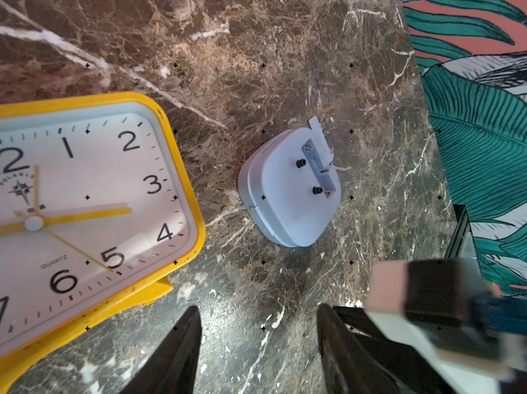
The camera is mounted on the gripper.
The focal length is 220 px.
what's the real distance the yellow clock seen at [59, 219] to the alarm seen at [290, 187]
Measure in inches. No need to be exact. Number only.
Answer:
6
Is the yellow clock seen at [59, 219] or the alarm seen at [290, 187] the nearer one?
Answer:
yellow clock
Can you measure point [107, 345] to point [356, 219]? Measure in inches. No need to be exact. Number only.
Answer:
12
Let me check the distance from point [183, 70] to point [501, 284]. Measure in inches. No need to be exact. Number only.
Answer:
38
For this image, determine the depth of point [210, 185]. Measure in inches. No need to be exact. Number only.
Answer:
7
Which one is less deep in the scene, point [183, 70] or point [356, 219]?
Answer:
point [183, 70]
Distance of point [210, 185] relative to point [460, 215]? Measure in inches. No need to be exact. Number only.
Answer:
28
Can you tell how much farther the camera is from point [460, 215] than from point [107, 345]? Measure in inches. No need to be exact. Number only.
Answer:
19
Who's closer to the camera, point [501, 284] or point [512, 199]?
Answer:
point [512, 199]
